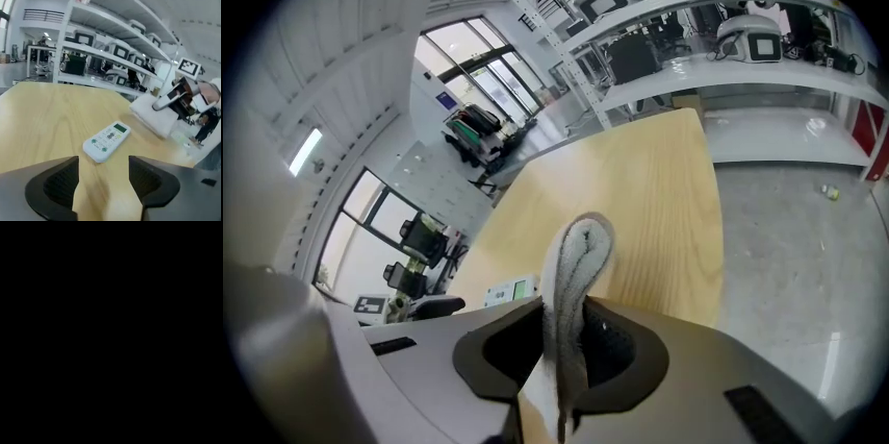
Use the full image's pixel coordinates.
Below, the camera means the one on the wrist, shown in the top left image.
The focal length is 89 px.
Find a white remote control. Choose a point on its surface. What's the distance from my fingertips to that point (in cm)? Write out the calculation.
Where the fingertips would meet: pixel (108, 155), depth ≈ 11.0 cm
White remote control: pixel (106, 140), depth ≈ 16.9 cm
Ahead = object depth - fingertip depth = 16.9 - 11.0 = 5.9 cm
Right of the fingertips ≈ -0.1 cm
Down from the fingertips ≈ -0.1 cm
Total distance = √(ahead² + right² + down²) = √(5.9² + (-0.1)² + (-0.1)²) = 5.9 cm
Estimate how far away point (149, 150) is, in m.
0.20
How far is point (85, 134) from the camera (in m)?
0.20
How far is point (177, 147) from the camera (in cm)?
23.2
